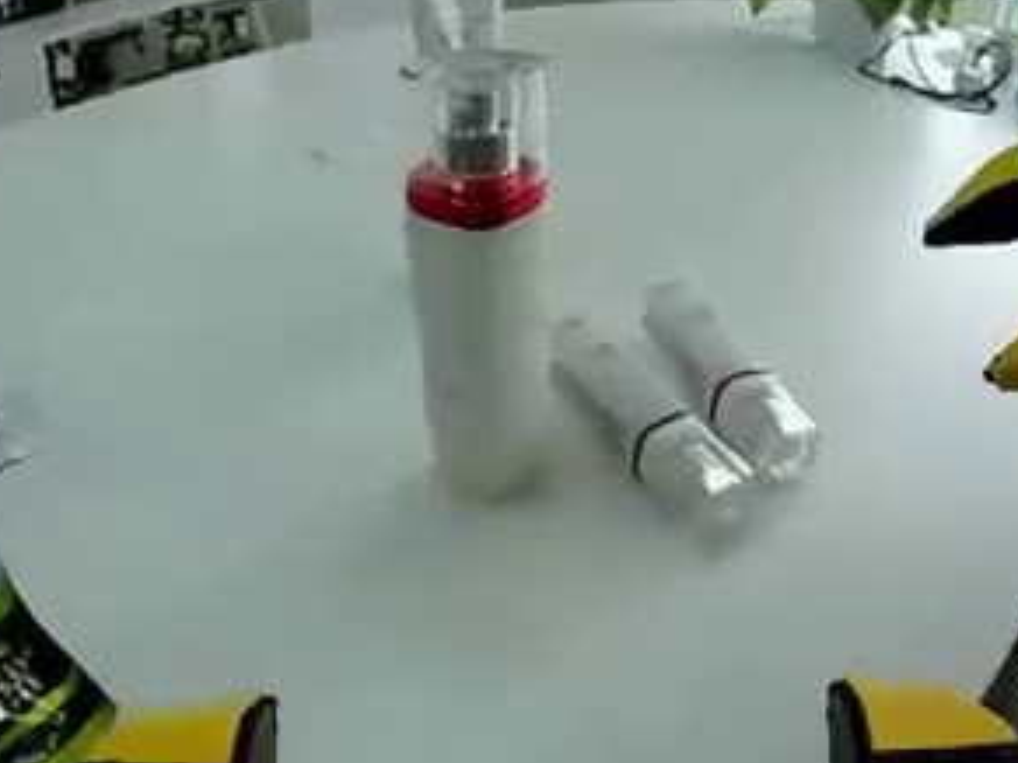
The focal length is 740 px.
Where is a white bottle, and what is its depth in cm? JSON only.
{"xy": [481, 183], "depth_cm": 21.9}
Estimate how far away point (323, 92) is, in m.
0.793
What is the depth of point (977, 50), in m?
1.023
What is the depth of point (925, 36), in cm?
128.9
